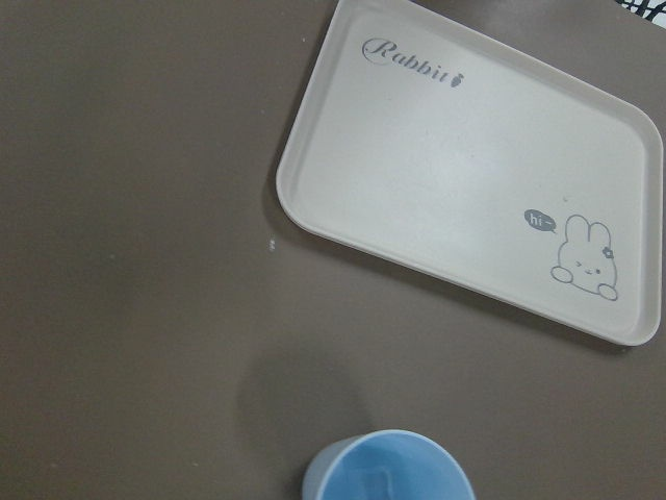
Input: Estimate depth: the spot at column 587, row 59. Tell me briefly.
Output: It's about 44.9 cm away.
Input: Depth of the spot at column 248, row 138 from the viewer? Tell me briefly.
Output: I'd estimate 33.9 cm.
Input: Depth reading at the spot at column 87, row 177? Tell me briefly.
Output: About 30.4 cm from the camera.
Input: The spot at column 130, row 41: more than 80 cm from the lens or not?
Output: No.
